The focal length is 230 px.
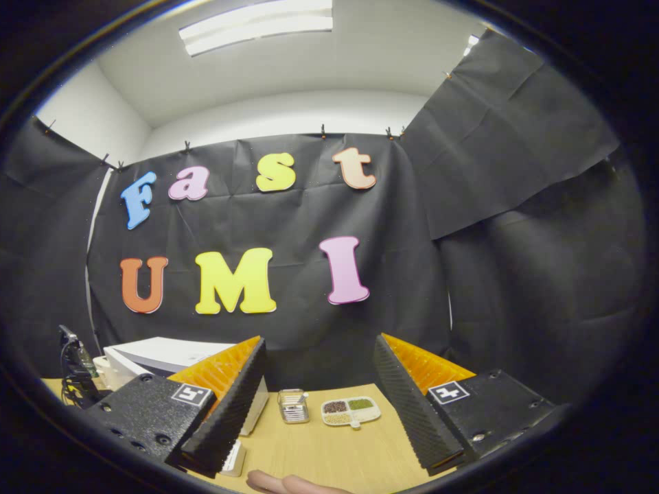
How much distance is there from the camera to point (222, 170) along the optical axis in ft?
3.189

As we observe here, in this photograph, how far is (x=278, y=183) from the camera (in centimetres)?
96.3

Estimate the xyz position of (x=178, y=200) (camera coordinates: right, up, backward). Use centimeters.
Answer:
(-75.5, 27.9, -89.9)

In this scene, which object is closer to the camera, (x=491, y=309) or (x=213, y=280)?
(x=491, y=309)

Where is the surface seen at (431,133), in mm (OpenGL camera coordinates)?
(495, 607, -829)

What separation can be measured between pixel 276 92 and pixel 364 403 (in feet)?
8.613

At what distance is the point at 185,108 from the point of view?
1455mm

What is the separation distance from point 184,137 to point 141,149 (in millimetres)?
484

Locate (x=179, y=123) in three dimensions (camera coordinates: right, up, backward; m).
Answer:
(-1.413, 1.398, -1.426)

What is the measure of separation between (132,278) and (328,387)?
1.074m

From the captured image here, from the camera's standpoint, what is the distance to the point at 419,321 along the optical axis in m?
0.813

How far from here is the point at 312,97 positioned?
59.64 inches

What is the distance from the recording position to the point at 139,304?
2.347 feet

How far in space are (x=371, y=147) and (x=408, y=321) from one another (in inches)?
38.89

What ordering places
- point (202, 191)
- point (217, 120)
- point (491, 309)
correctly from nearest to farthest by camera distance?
point (491, 309) → point (202, 191) → point (217, 120)

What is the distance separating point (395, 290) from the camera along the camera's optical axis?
863 millimetres

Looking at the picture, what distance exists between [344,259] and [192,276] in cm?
66.6

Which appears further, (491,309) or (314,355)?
(314,355)

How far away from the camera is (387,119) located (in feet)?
4.858

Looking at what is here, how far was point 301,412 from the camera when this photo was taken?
457 mm

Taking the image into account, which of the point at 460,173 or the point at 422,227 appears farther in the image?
the point at 422,227

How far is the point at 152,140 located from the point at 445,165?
7.693ft

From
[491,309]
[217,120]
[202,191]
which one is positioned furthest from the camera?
[217,120]
